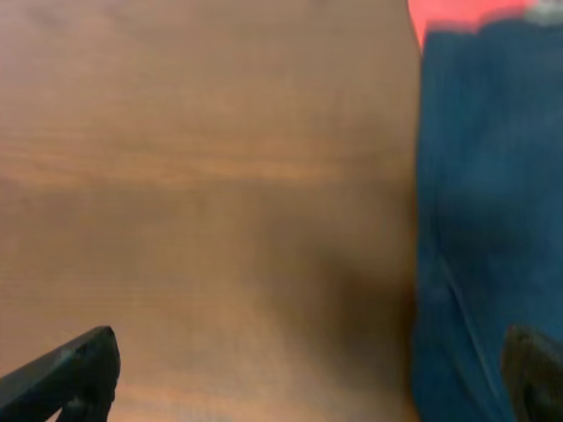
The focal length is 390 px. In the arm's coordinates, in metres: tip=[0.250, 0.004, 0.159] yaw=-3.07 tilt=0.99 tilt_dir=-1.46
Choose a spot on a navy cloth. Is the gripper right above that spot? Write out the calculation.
Navy cloth: pixel (555, 168)
Going straight down, the gripper lands at: (319, 417)
Offset right in the picture: about 0.168 m
Offset up in the picture: about 0.153 m
Picture right, in the arm's axes = (cos(yaw), sin(yaw)) = (cos(-3.07), sin(-3.07)) = (-0.997, -0.072)
Picture up, in the arm's axes = (-sin(yaw), cos(yaw)) = (0.072, -0.997)
Move = offset right * picture right + offset up * picture up = 0.168 * (-0.997, -0.072) + 0.153 * (0.072, -0.997) = (-0.156, -0.165) m
Target = tip + move = (0.250, 0.004) + (-0.156, -0.165) = (0.094, -0.161) m
Distance to move = sqrt((-0.156)^2 + (-0.165)^2) = 0.227 m
Lined up (within 0.02 m)? 0.227 >= 0.02, so no
